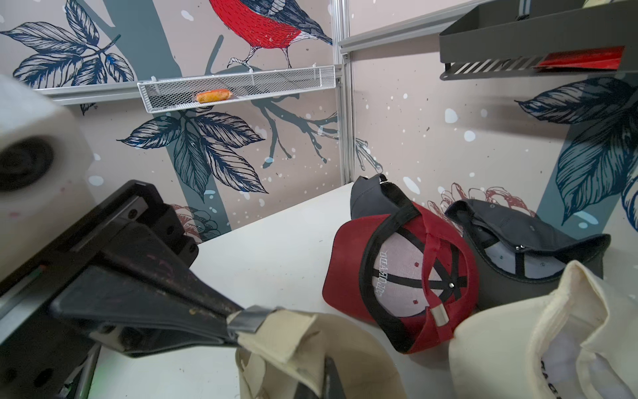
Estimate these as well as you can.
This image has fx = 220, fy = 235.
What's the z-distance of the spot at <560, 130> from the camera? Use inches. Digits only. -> 15.1
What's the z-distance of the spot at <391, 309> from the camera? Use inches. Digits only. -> 14.9
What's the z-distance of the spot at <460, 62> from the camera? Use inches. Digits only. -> 13.0
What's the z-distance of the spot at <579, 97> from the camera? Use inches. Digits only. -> 14.0
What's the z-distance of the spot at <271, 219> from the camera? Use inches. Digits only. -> 26.6
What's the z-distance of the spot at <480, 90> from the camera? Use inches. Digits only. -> 18.3
